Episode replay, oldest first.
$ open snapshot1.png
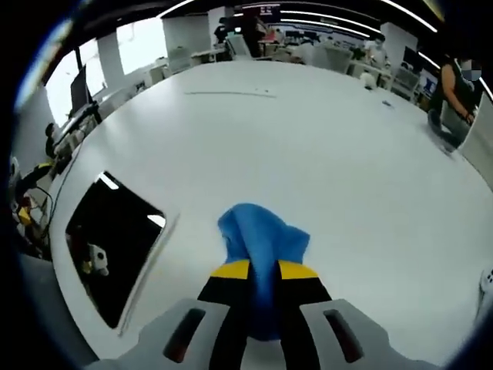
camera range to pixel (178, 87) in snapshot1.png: 481 millimeters
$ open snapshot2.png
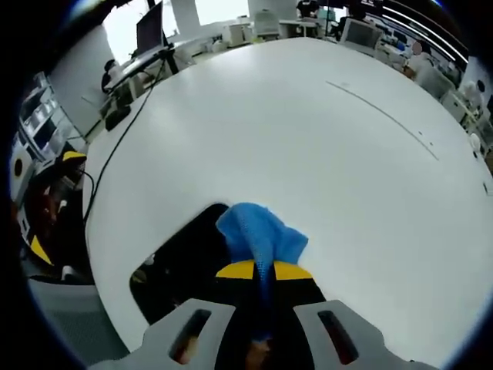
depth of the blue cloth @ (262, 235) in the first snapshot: 110 millimeters
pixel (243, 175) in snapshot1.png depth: 182 millimeters
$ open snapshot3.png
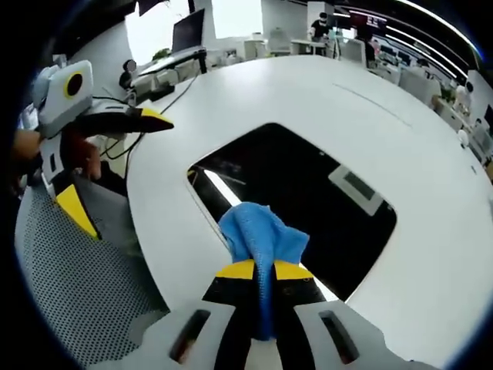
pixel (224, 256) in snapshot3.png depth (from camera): 138 millimeters
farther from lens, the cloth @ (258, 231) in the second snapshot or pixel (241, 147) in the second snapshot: Pixel (241, 147) in the second snapshot
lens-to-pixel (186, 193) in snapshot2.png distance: 174 millimeters
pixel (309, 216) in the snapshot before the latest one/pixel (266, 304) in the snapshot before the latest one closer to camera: Pixel (266, 304) in the snapshot before the latest one
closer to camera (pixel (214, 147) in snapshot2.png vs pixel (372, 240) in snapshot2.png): Pixel (372, 240) in snapshot2.png
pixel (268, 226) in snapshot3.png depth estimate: 121 millimeters
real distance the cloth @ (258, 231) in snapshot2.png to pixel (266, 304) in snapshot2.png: 53 millimeters
